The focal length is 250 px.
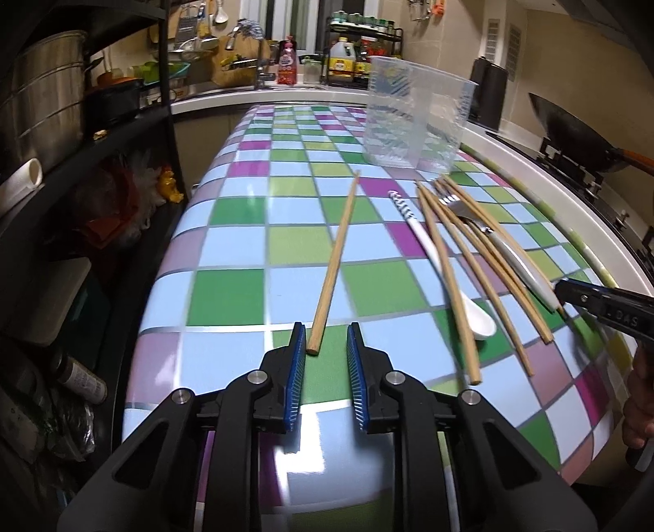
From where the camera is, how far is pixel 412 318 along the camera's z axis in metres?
0.147

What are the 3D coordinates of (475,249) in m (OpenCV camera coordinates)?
(0.137, -0.015, 0.203)

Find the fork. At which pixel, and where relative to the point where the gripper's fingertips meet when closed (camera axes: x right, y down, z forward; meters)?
[507, 250], offset (0.169, -0.050, 0.062)

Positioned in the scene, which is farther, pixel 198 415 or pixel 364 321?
pixel 364 321

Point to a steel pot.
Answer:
(37, 94)

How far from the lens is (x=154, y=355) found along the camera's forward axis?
111 millimetres

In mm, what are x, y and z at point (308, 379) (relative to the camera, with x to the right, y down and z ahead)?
(-9, 56, 115)

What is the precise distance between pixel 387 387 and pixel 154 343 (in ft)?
0.419

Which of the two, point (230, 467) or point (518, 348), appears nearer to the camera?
point (230, 467)

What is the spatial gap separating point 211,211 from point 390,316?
175 mm

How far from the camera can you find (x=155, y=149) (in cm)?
70.2

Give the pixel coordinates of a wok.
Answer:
[572,135]

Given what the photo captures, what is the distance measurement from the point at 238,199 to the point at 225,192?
0.077 ft

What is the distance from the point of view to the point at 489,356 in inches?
4.98

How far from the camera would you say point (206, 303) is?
14.0 centimetres

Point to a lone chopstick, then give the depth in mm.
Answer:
[335,262], 176 mm

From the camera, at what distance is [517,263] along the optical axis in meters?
0.182

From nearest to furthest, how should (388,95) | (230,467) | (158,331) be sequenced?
(230,467) < (158,331) < (388,95)

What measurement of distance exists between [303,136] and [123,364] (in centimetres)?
58.2

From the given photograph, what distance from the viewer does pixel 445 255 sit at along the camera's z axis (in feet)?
0.574

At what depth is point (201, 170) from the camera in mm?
839
